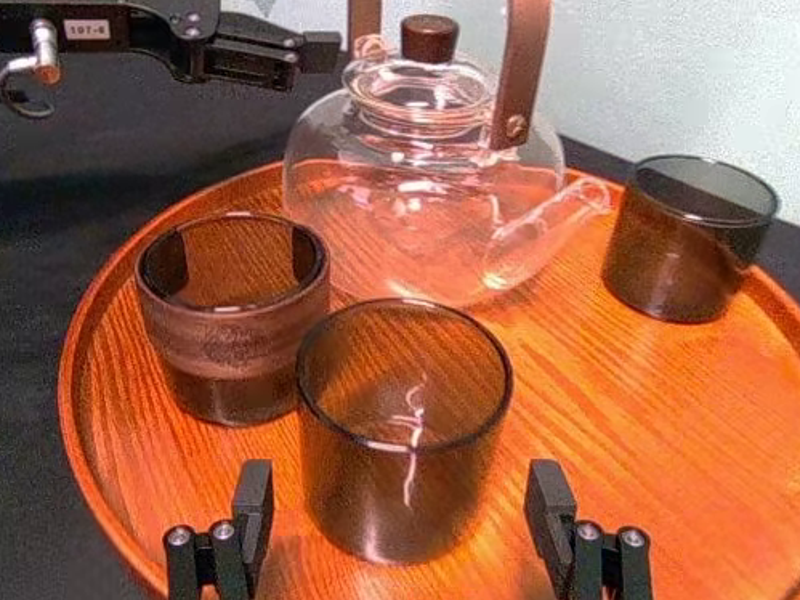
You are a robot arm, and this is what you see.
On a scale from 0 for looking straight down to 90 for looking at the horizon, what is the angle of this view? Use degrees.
53
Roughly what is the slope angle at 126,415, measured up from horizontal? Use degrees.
1
